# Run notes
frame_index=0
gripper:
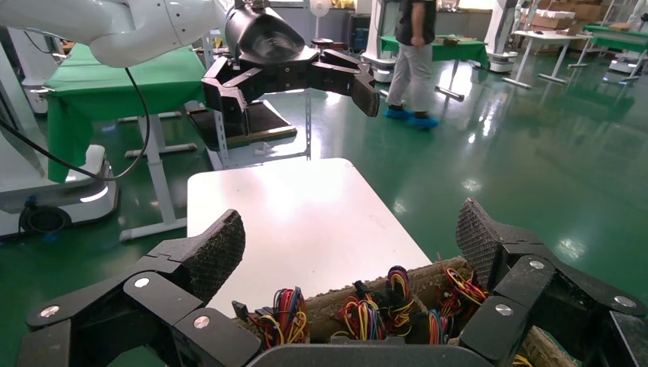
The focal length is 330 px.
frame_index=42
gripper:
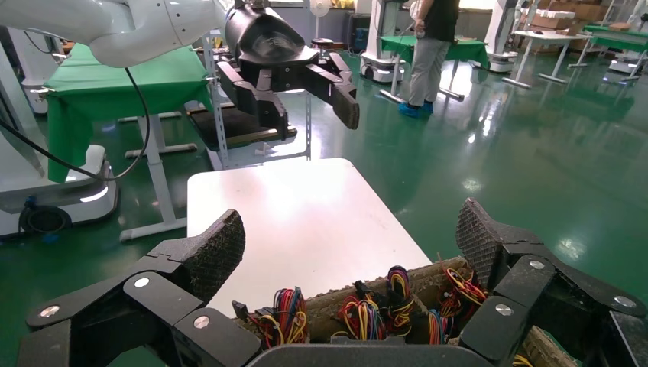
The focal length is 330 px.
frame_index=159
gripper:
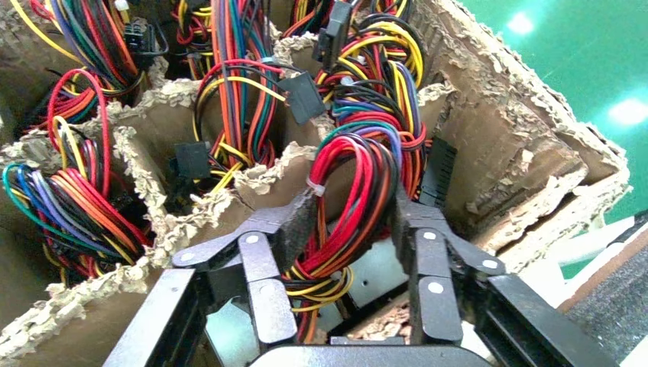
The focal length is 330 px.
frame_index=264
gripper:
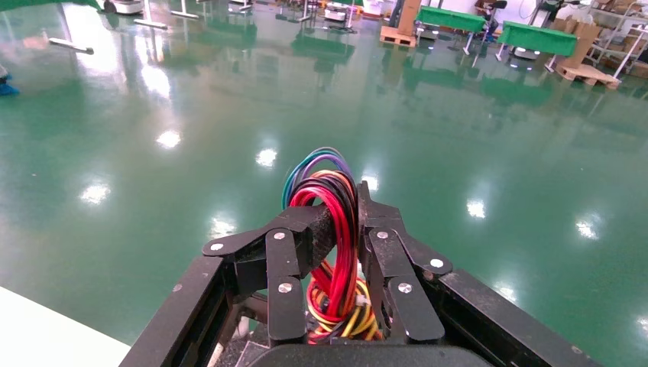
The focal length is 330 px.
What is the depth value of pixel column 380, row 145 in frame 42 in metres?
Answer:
2.84 metres
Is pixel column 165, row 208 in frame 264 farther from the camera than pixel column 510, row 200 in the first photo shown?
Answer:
nope
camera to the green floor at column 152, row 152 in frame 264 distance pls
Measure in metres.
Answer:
2.13 metres
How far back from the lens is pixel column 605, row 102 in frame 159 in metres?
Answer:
1.36 metres
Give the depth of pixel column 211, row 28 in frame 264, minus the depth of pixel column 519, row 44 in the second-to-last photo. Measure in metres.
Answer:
3.30 metres
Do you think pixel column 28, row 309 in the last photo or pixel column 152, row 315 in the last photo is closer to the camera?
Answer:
pixel column 28, row 309 in the last photo
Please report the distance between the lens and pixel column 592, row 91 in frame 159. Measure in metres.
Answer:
1.38 metres
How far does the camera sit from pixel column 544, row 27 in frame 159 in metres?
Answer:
1.54 metres
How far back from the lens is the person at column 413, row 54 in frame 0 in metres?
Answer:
3.04 metres
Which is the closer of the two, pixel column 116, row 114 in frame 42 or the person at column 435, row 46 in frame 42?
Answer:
pixel column 116, row 114 in frame 42
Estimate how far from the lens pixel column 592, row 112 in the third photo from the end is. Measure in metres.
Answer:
3.77 metres
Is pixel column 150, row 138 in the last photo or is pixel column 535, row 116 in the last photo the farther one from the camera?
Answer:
pixel column 535, row 116 in the last photo
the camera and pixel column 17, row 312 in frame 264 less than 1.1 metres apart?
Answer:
yep
